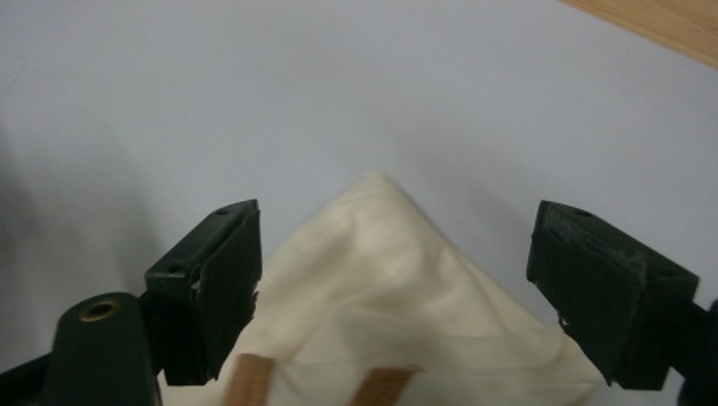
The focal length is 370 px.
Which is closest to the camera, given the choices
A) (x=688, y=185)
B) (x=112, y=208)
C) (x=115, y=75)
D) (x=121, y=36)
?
(x=688, y=185)

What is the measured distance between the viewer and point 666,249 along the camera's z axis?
0.495 feet

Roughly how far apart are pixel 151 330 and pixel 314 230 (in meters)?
0.110

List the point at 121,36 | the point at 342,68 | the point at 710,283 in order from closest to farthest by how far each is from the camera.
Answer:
the point at 710,283
the point at 342,68
the point at 121,36

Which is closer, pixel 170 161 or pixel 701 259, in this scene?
pixel 701 259

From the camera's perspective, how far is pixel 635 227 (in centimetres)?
15.7

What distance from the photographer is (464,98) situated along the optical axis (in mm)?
204

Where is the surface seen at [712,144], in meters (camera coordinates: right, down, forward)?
(0.167, -0.027, 0.173)

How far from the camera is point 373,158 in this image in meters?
0.191

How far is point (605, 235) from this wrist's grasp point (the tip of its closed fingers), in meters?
0.056

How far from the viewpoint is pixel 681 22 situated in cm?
24.4

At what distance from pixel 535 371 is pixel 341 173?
12.0 centimetres

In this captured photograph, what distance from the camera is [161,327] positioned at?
6.6 cm

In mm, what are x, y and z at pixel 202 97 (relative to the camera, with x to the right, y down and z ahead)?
(-99, -67, 233)

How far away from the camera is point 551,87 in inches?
7.91

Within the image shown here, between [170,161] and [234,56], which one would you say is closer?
[170,161]

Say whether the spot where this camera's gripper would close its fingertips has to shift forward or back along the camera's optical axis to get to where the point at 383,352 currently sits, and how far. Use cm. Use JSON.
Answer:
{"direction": "forward", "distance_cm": 3.1}

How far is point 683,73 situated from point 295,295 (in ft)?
0.759

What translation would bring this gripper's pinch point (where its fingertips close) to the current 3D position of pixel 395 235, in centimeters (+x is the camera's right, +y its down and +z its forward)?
(0.8, 0.9, 5.5)

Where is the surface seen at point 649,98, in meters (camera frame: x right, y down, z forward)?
(0.151, -0.054, 0.190)

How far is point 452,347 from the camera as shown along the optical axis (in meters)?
0.141

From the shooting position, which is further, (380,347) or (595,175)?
(595,175)

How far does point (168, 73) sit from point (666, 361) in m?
0.286

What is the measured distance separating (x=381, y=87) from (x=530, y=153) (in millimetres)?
91

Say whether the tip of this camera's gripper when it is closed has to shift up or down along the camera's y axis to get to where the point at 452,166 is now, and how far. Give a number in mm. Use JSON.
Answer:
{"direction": "up", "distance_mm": 24}

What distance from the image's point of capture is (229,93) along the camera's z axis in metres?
0.231

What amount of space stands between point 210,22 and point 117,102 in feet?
0.298
